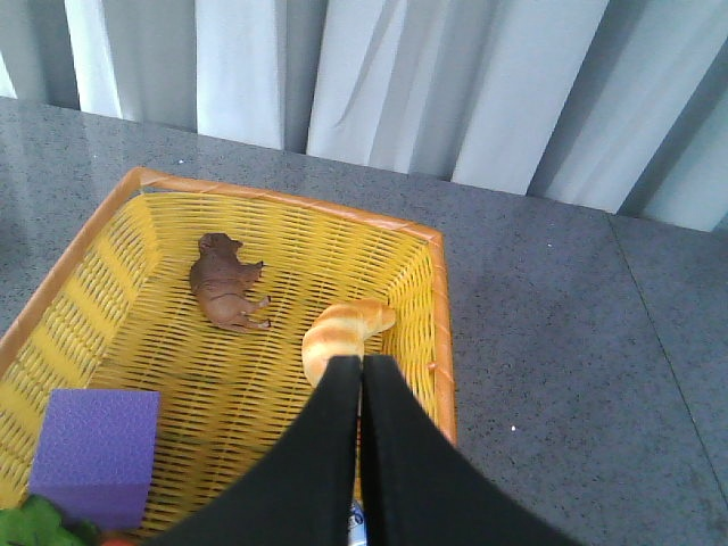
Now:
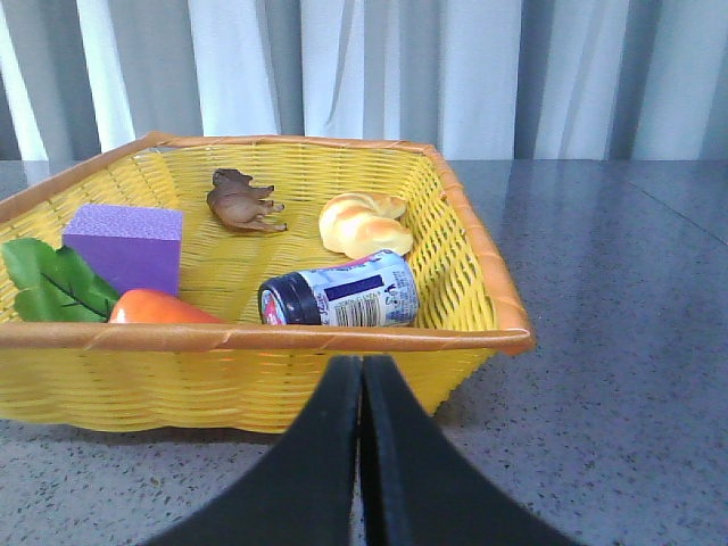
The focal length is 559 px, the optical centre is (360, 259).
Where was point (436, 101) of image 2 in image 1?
[461, 121]
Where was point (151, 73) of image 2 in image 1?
[142, 27]
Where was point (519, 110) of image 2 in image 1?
[546, 150]
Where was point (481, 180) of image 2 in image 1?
[484, 237]
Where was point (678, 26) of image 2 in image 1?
out of view
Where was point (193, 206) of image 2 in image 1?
[174, 263]
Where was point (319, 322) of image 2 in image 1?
out of view
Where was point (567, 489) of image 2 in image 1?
out of view
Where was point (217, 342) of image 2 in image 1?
out of view
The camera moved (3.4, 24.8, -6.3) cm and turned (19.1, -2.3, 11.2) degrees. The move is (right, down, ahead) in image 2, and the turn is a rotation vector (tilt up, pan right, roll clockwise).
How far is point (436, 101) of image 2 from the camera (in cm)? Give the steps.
Match in image 1: (461, 121)
Lens distortion: small
Without the rotation = (461, 121) rotated by (-19.1, 2.3, -11.2) degrees = (471, 290)
Shift in y = 290 - 101 = 189 px
Pixels from centre = 290 - 259 = 31 px
Depth = (focal length * move down - pixels from centre * move ahead) / shift = (559 * 24.8 - 31 * (-6.3)) / 189 = (13863.2 - (-195.3)) / 189 = 14058.5 / 189 = 74.4 cm
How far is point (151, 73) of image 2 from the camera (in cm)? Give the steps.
Match in image 1: (142, 27)
Lens distortion: small
Without the rotation = (142, 27) rotated by (-19.1, 2.3, -11.2) degrees = (160, 266)
Shift in y = 266 - 73 = 193 px
Pixels from centre = 266 - 259 = 7 px
Depth = (focal length * move down - pixels from centre * move ahead) / shift = (559 * 24.8 - 7 * (-6.3)) / 193 = (13863.2 - (-44.1)) / 193 = 13907.3 / 193 = 72.1 cm
